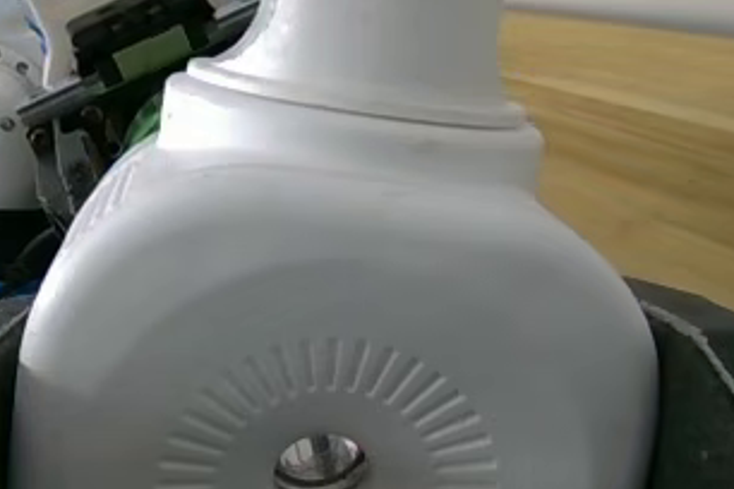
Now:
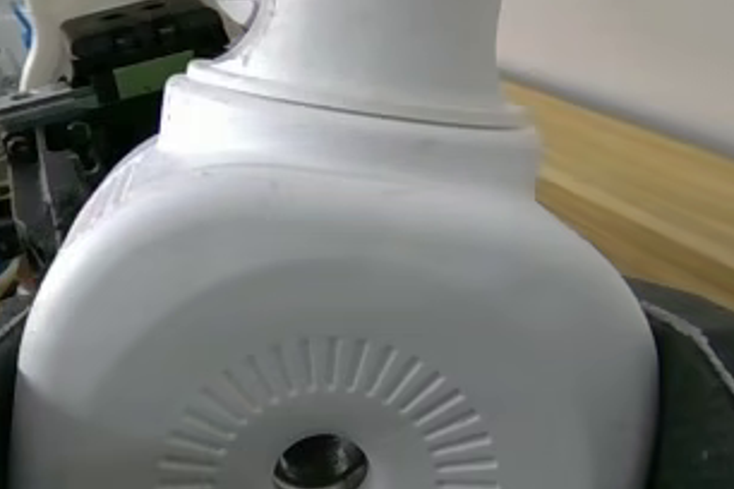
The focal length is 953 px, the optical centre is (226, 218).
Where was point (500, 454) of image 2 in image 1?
moved
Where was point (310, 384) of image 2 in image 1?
moved
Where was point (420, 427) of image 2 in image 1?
moved
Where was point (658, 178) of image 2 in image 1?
out of view
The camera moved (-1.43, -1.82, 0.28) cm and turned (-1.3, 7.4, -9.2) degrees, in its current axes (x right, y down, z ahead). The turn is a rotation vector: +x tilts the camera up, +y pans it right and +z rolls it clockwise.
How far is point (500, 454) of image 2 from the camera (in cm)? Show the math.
Same point in image 1: it moved, so can't triangulate
Estimated depth ≈ 7.9 cm
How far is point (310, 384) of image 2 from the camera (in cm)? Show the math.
Same point in image 1: it moved, so can't triangulate
Estimated depth ≈ 7.9 cm
